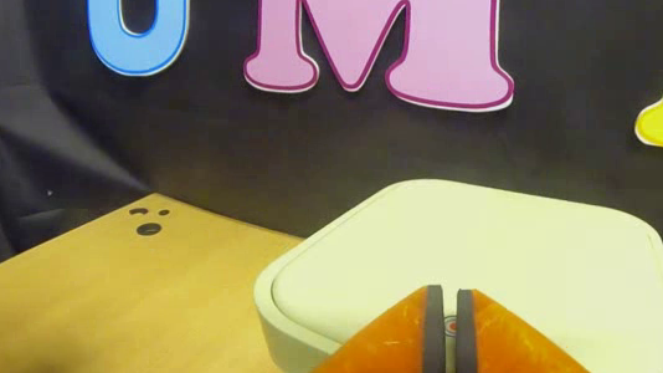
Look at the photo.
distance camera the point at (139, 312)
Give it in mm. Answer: Depth: 555 mm.
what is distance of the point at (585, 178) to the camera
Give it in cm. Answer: Estimated at 41.3 cm.
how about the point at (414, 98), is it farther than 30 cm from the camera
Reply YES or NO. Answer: YES
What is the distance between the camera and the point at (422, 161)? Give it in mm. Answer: About 498 mm.
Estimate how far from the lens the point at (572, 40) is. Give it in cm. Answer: The camera is 32.9 cm from the point at (572, 40).
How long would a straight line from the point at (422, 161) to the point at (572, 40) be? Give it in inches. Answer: Around 9.8 in.
